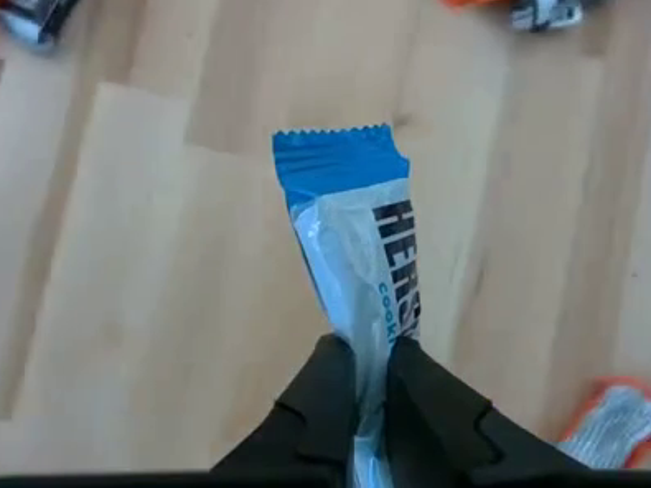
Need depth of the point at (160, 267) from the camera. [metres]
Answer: Estimated at 0.233 metres.
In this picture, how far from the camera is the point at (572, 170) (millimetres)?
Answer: Its depth is about 242 millimetres.
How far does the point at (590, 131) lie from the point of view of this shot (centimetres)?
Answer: About 24.4 centimetres from the camera.
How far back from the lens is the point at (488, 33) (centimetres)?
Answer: It's about 24.8 centimetres away.
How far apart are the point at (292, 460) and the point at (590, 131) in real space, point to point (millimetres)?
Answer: Close to 235 millimetres.
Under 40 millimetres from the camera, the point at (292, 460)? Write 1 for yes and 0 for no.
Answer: 0
